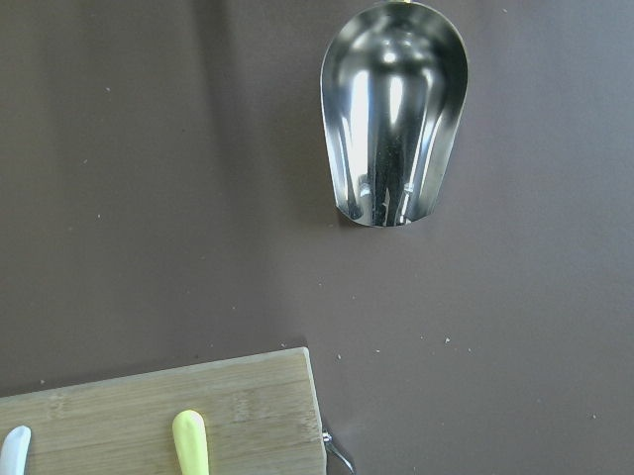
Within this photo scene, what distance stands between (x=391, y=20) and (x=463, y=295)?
0.199 m

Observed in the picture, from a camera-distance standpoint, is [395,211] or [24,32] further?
[24,32]

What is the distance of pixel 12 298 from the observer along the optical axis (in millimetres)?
350

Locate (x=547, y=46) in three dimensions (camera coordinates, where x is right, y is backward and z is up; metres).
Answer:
(0.168, -0.335, 0.139)

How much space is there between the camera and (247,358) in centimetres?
33.4

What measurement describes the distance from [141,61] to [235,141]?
93 millimetres

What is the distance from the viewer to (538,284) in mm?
337

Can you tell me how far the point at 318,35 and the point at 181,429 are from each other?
0.989 ft

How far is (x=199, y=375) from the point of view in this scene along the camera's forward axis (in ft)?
1.080

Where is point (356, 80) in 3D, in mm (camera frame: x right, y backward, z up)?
(26, -312, 106)

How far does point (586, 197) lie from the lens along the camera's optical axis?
0.335 m

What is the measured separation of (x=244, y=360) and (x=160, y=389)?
63 mm

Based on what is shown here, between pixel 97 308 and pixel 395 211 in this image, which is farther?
pixel 97 308

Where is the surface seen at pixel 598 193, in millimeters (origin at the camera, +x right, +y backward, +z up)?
(205, -334, 31)

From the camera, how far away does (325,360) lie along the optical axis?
342 millimetres

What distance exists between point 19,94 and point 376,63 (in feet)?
0.888

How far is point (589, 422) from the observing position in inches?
13.22

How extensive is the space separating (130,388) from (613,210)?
0.375m

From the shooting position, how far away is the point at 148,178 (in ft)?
1.134

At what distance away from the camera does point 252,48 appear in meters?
0.342
